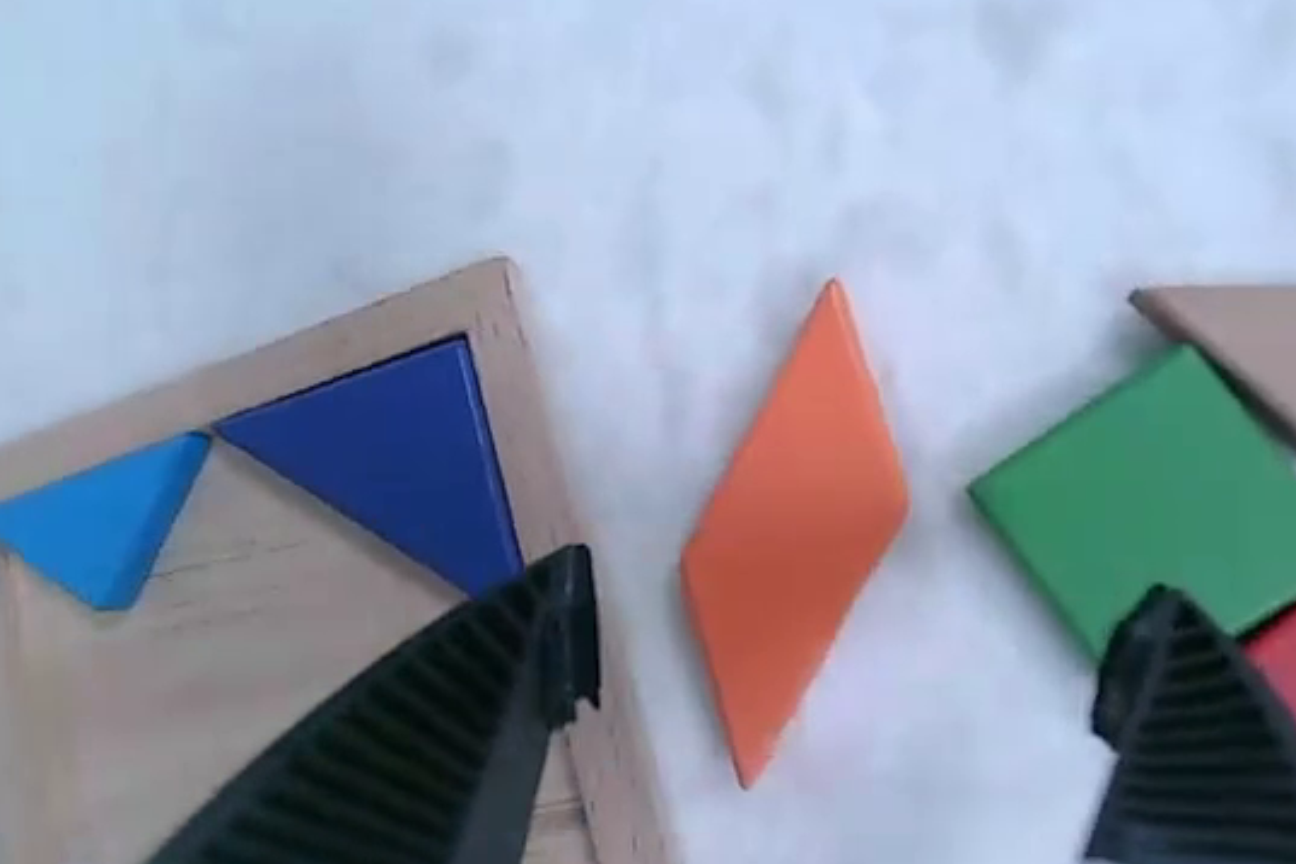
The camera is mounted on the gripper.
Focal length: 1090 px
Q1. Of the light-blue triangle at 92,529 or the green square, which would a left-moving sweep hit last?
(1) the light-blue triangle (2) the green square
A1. (1) the light-blue triangle

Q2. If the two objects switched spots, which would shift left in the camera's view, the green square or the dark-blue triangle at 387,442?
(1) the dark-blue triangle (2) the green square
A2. (2) the green square

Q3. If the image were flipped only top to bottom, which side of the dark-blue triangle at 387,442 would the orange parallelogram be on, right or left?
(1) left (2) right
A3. (2) right

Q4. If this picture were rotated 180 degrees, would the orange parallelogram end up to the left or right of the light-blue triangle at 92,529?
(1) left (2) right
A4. (1) left

